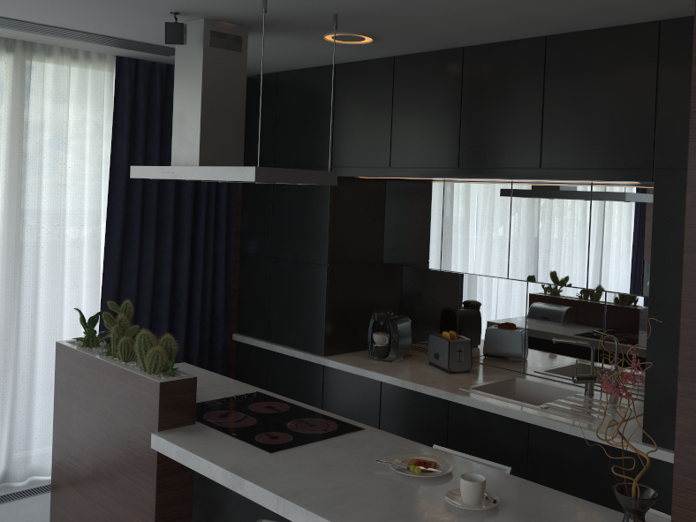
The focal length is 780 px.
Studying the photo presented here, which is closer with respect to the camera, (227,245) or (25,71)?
(25,71)

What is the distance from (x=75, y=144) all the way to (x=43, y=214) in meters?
0.46

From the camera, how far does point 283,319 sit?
16.8ft

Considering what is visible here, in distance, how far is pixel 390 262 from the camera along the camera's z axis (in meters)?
5.05

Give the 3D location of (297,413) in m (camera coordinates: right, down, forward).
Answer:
(-0.23, 0.69, 3.59)

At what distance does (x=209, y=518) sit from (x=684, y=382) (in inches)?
89.1

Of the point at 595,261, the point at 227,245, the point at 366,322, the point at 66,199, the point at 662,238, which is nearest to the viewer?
the point at 662,238

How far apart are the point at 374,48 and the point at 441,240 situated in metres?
1.26

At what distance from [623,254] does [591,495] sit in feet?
3.82

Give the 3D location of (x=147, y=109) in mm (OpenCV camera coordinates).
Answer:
(-1273, -958, 4929)

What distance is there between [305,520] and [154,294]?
291 centimetres

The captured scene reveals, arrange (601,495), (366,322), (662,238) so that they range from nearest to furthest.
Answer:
1. (662,238)
2. (601,495)
3. (366,322)

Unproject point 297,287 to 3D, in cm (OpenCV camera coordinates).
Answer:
(-32, 17, 501)

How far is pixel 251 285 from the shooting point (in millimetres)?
5367

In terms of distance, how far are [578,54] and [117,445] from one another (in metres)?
2.71

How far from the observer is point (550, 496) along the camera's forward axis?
2.71 meters

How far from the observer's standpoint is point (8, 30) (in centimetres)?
409

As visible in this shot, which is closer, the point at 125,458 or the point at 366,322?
the point at 125,458

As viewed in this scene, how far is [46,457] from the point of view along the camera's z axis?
4.79 metres

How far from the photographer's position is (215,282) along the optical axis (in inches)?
215

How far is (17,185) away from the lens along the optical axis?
4.48 m

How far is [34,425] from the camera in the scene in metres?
4.76

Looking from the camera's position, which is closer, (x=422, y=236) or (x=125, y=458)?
(x=125, y=458)
